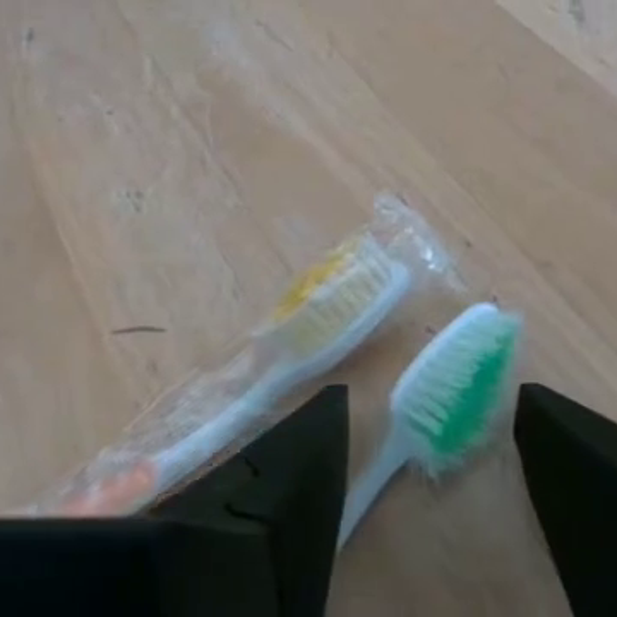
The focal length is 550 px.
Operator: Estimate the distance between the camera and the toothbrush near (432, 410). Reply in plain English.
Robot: The toothbrush near (432, 410) sits 94 mm from the camera.
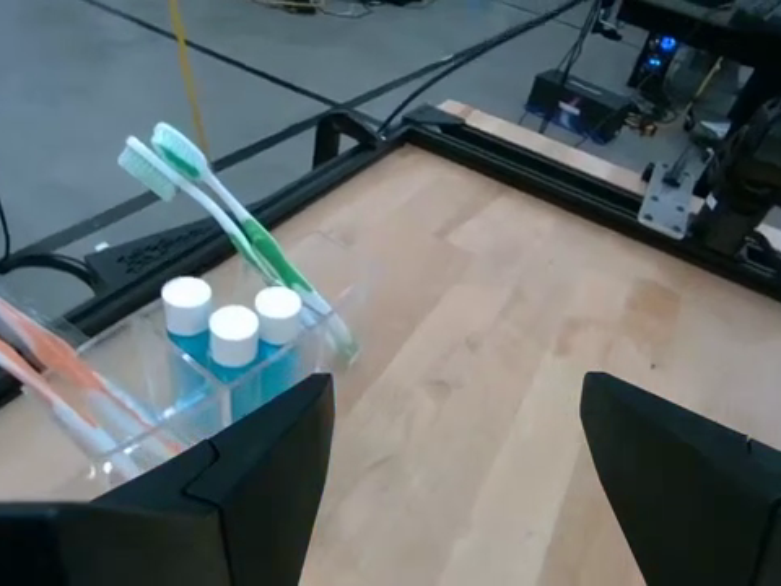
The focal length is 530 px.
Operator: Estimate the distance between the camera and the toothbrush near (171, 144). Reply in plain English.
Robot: The toothbrush near (171, 144) sits 252 mm from the camera.
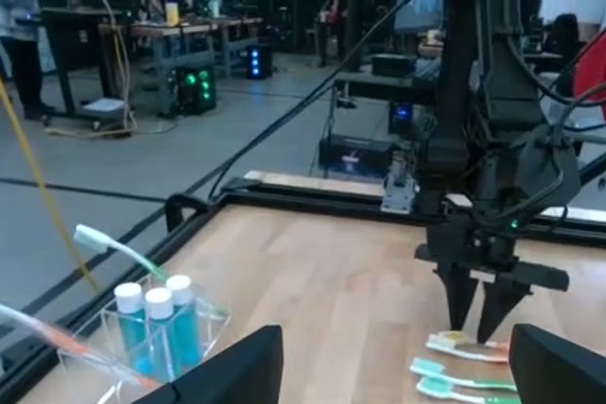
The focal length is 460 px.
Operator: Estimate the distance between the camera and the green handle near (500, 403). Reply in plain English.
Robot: The green handle near (500, 403) sits 442 mm from the camera.
